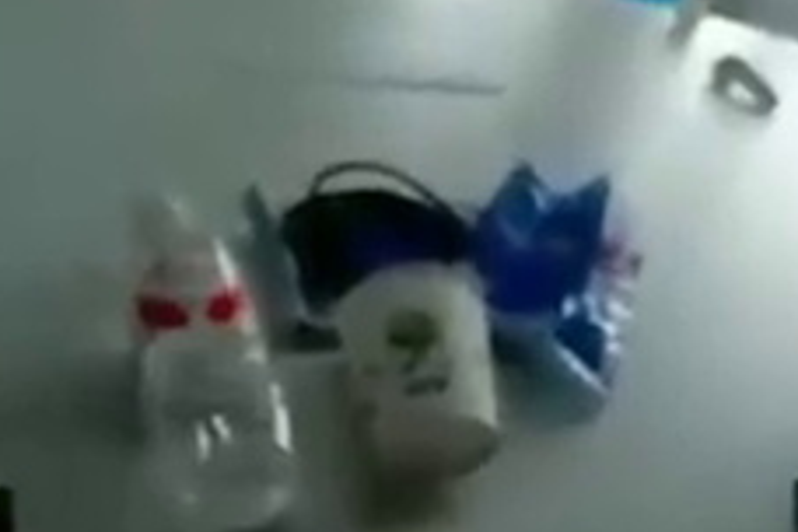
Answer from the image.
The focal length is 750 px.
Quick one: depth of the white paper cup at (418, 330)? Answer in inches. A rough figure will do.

about 12 in

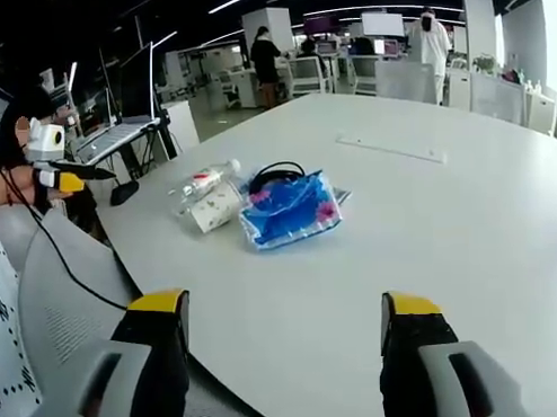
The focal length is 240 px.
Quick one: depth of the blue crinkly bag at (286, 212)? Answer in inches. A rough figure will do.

about 13 in

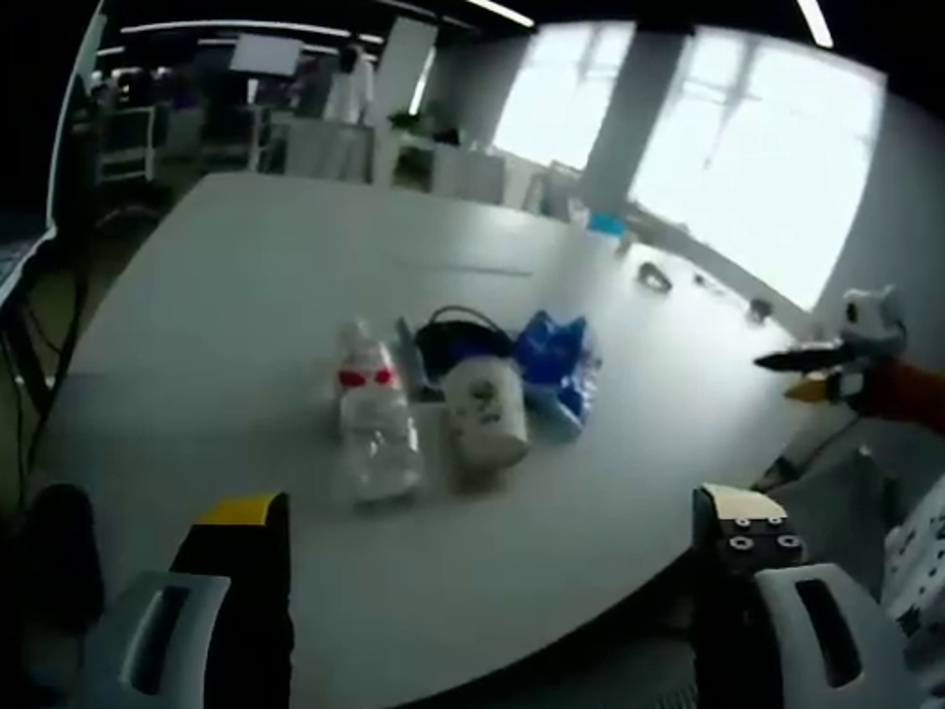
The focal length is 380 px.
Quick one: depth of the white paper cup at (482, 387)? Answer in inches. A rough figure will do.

about 12 in

